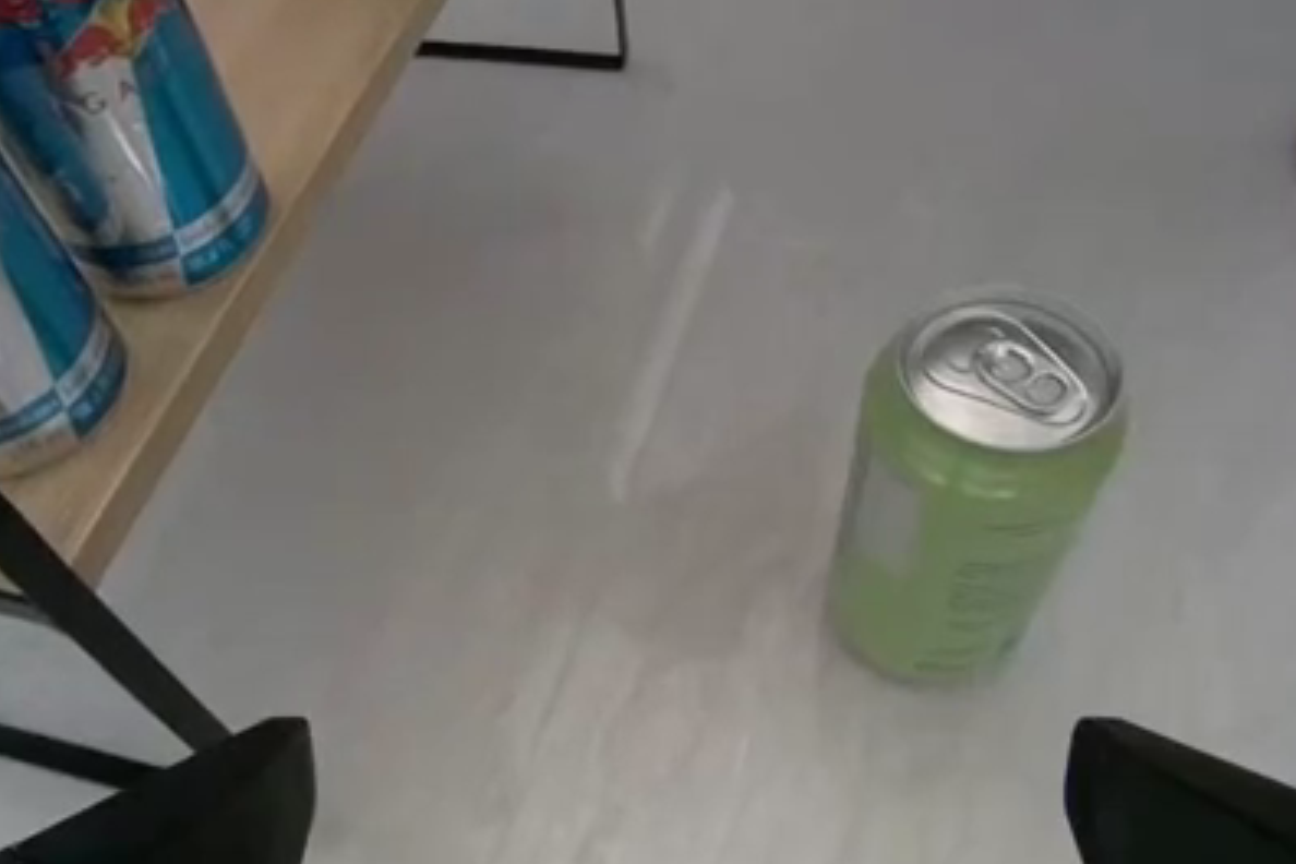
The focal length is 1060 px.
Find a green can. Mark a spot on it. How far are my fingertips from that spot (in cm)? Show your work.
Where the fingertips would meet: at (680, 762), depth ≈ 11.0 cm
Green can: at (973, 489), depth ≈ 26.1 cm
Ahead = object depth - fingertip depth = 26.1 - 11.0 = 15.1 cm
Right of the fingertips ≈ 8.6 cm
Down from the fingertips ≈ -4.1 cm
Straight-line distance = sqrt(ahead^2 + right^2 + down^2) = sqrt(15.1^2 + 8.6^2 + (-4.1)^2) = 17.9 cm
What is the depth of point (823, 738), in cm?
34.2
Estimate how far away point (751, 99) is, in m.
0.502
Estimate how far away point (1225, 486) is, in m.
0.373
